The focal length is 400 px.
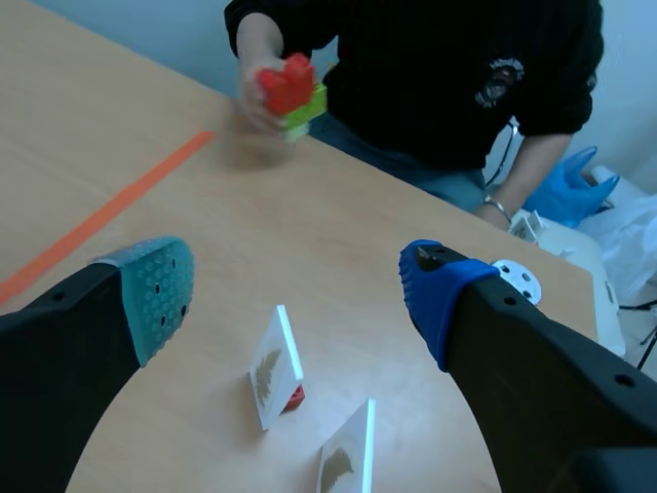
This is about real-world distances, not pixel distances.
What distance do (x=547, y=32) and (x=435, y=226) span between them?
0.340 metres

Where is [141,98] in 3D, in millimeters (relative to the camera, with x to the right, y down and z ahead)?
(-281, -211, 575)

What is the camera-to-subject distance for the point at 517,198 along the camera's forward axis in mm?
792

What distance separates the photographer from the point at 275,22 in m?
0.639

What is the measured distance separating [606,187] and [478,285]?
187.4 cm

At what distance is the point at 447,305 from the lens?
10.5 cm

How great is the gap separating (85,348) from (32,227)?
40.4cm

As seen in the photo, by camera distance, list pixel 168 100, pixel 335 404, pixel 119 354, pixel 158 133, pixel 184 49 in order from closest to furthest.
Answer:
1. pixel 119 354
2. pixel 335 404
3. pixel 158 133
4. pixel 168 100
5. pixel 184 49

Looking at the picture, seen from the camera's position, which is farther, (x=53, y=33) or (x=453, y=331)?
(x=53, y=33)

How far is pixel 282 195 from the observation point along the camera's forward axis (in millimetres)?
528

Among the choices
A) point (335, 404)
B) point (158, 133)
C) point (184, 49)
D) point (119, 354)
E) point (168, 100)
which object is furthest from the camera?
point (184, 49)

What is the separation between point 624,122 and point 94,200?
193.1 cm

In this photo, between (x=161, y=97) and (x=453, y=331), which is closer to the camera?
(x=453, y=331)

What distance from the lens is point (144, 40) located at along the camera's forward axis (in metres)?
1.033

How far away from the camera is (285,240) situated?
1.582ft

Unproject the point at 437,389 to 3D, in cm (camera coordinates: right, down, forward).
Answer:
(10.6, 15.0, 41.2)

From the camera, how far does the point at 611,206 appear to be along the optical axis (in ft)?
5.672

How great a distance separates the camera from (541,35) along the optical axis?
1.956 ft

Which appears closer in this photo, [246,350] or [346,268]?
[246,350]

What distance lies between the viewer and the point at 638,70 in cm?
147.1

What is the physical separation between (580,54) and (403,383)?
57.5 cm

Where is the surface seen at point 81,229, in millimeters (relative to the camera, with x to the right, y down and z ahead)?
(-266, -15, 418)

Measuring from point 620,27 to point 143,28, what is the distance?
1534 millimetres
